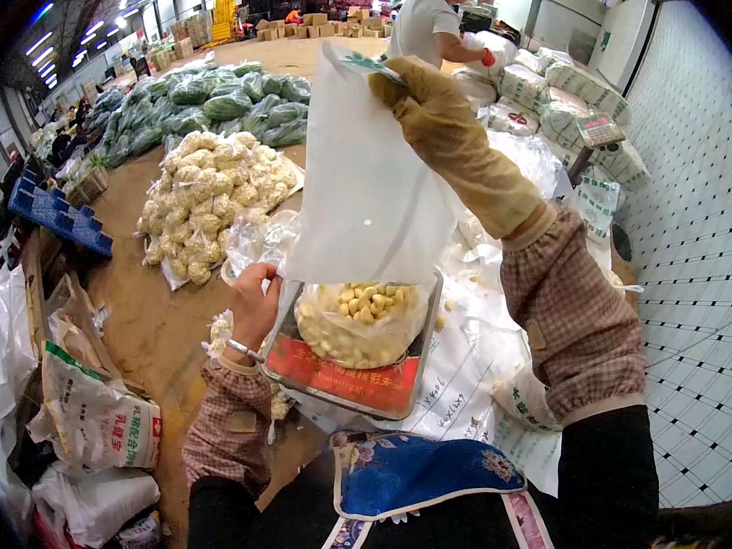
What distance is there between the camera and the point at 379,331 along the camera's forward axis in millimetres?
460

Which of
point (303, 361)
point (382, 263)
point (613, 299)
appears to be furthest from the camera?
point (303, 361)

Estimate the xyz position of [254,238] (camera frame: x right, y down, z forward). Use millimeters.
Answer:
(-452, -149, 1078)

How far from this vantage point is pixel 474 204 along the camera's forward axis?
0.20 m

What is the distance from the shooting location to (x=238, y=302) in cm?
31.1

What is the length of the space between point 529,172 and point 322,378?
0.88 m

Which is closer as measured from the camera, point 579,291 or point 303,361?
point 579,291

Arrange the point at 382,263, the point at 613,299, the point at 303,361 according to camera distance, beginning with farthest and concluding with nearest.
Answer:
the point at 303,361 > the point at 382,263 > the point at 613,299

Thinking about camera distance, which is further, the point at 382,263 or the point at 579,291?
the point at 382,263

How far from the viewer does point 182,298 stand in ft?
4.71

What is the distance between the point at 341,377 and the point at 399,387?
0.10 meters

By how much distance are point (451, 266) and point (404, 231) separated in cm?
44.6

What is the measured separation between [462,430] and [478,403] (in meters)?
0.07

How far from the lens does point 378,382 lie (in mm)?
478

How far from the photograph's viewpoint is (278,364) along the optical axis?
48.0 centimetres

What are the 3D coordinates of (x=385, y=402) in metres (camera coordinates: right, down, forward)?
(0.033, 0.221, 0.453)

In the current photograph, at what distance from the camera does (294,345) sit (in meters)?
0.50

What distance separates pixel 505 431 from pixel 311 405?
0.84 metres

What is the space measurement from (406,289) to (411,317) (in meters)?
0.05

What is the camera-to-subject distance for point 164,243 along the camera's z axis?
54.49 inches

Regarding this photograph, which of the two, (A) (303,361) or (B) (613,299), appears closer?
(B) (613,299)

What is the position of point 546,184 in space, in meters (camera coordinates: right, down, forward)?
(0.623, -0.324, 0.798)

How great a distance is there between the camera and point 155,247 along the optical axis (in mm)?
1529
